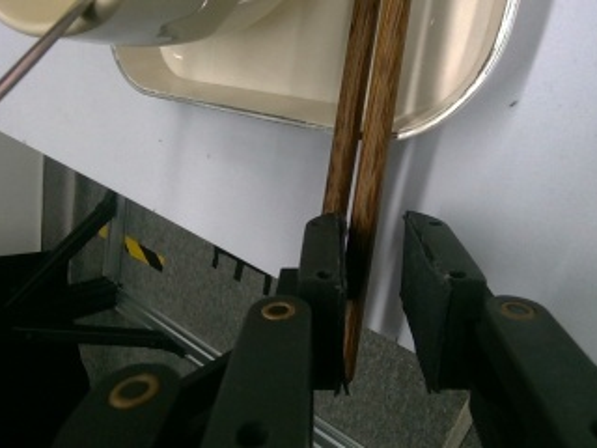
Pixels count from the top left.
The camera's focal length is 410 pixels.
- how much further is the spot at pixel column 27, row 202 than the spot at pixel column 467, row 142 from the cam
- 122.7 centimeters
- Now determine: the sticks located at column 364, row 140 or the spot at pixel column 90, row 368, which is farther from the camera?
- the spot at pixel column 90, row 368
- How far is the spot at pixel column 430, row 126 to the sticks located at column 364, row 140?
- 1.7 centimeters
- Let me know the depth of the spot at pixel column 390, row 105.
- 10.5 centimeters
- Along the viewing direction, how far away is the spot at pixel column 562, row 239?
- 9.9 centimeters
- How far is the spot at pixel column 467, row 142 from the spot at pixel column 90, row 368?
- 162.8 centimeters
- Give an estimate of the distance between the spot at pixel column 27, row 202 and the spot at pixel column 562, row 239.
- 154.1 centimeters
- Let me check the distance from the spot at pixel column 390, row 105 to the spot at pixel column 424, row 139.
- 1.8 centimeters
